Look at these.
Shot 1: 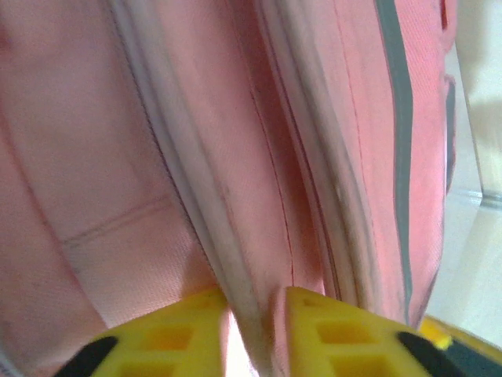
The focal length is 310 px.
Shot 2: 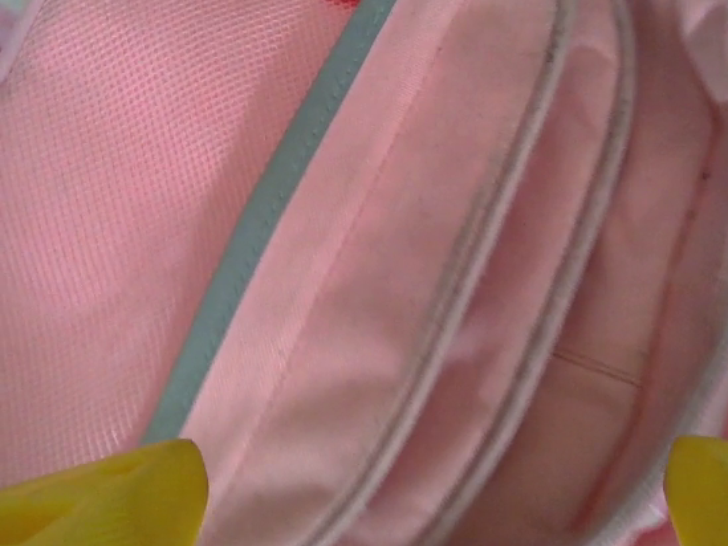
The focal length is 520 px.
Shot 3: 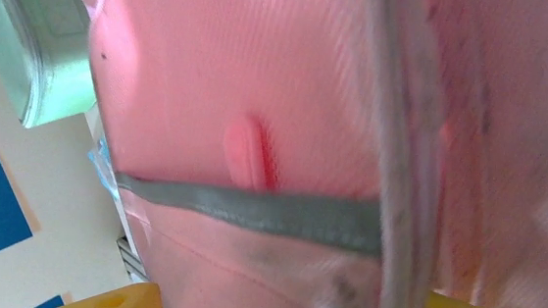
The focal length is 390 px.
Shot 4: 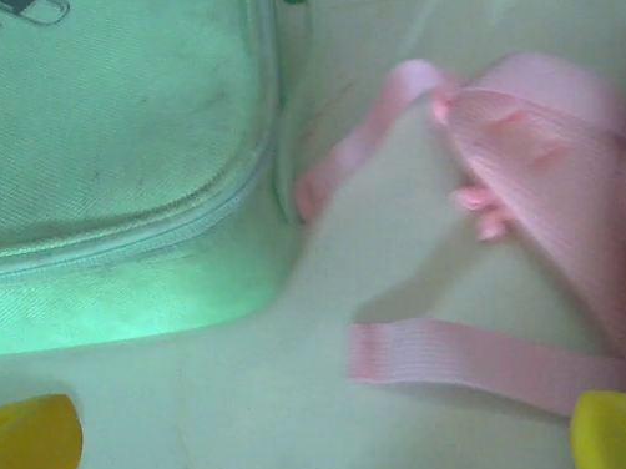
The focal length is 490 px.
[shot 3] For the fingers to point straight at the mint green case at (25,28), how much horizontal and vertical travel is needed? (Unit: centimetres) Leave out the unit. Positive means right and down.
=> (-23.2, -2.4)
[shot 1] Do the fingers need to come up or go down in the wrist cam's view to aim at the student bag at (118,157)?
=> up
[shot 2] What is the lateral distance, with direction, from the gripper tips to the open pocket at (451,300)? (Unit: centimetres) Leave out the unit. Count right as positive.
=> 0.5
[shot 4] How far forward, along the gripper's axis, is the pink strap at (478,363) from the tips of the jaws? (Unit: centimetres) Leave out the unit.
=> 9.0
